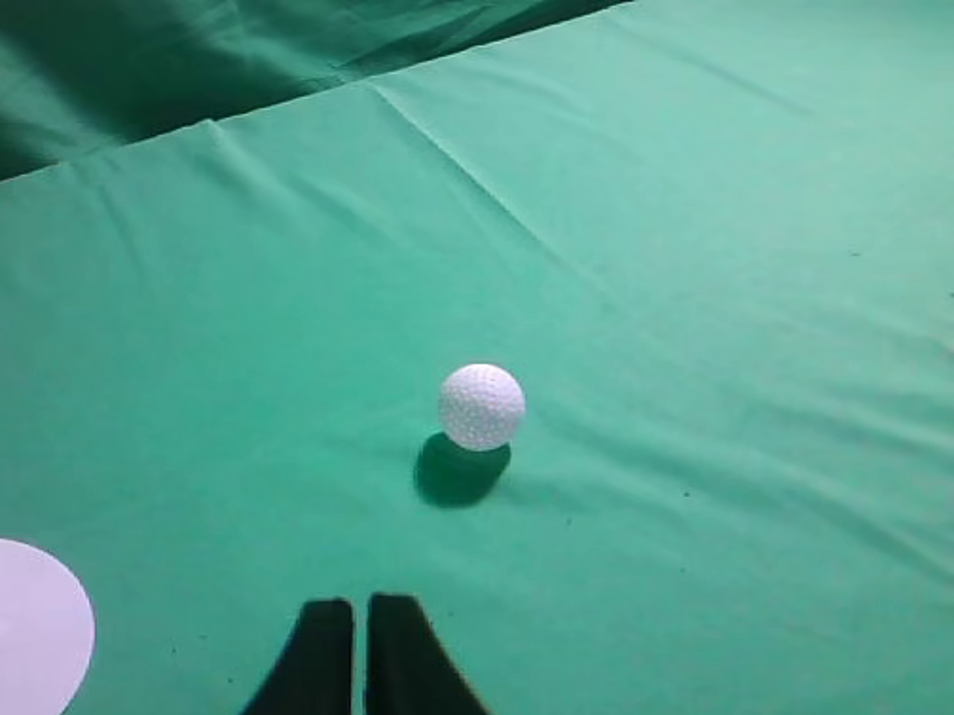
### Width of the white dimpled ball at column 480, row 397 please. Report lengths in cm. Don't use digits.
four centimetres

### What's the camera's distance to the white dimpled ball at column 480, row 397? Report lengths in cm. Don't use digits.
forty-two centimetres

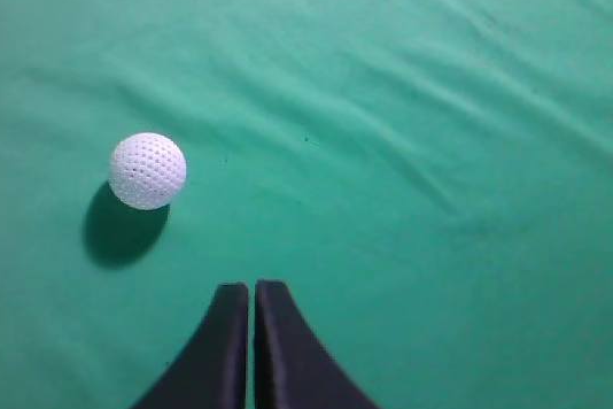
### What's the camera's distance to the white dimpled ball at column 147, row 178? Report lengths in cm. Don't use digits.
twenty-eight centimetres

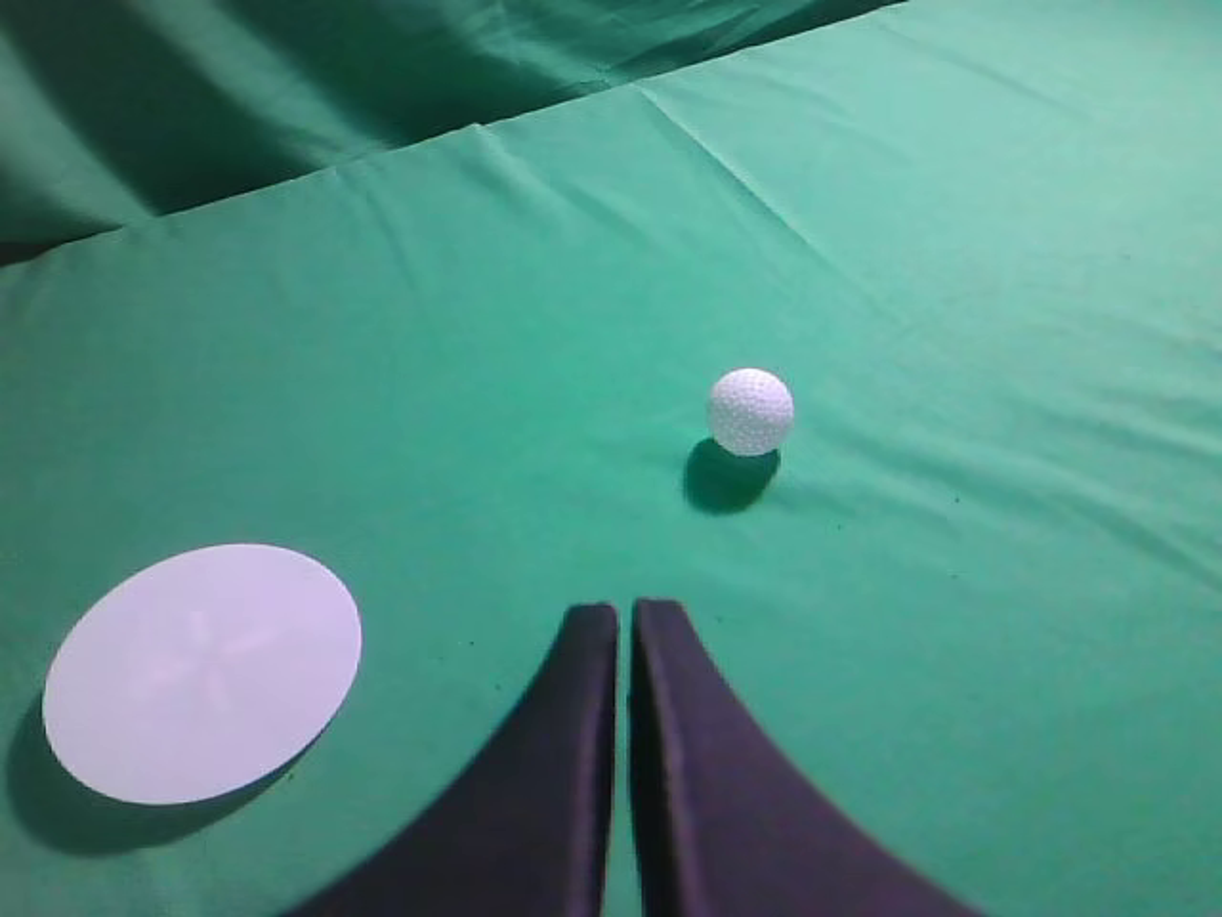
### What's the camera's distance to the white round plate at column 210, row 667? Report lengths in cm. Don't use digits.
thirty-eight centimetres

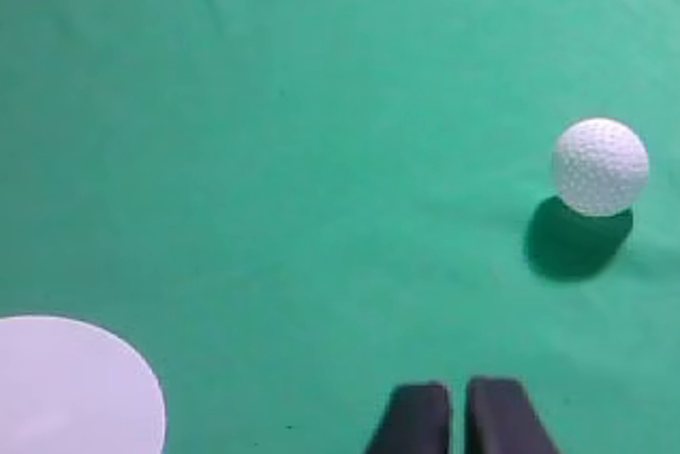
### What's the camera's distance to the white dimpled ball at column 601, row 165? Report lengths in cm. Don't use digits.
forty-two centimetres

